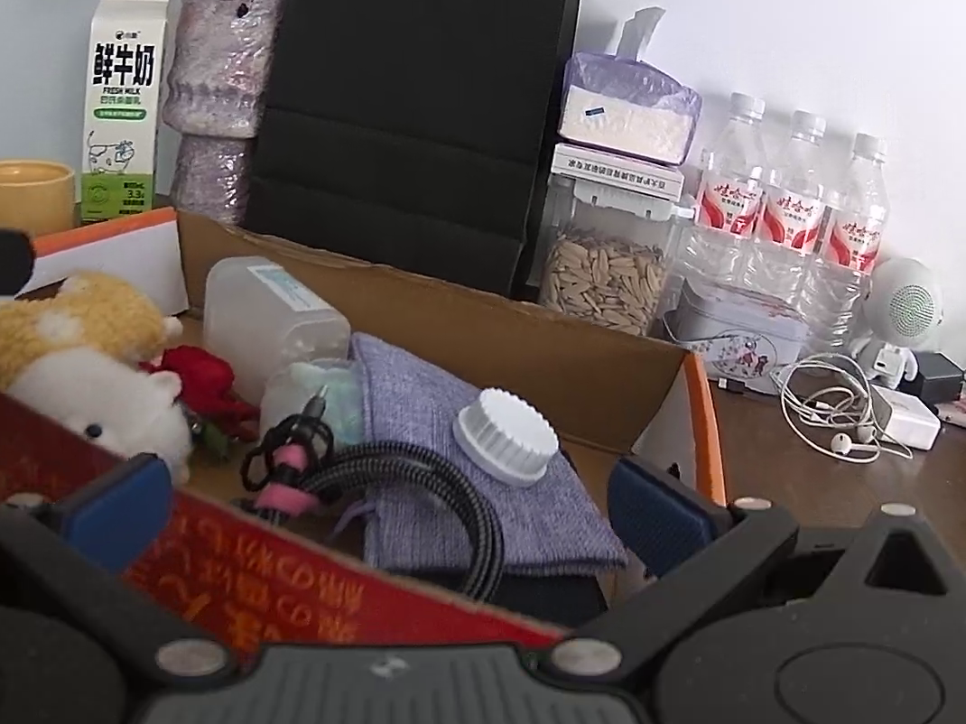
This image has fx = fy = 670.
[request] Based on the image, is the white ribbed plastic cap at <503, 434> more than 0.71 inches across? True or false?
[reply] True.
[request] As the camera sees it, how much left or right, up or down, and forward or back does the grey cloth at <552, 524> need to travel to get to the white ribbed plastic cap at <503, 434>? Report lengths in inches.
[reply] 0.6 left, then 1.2 up, then 0.6 forward
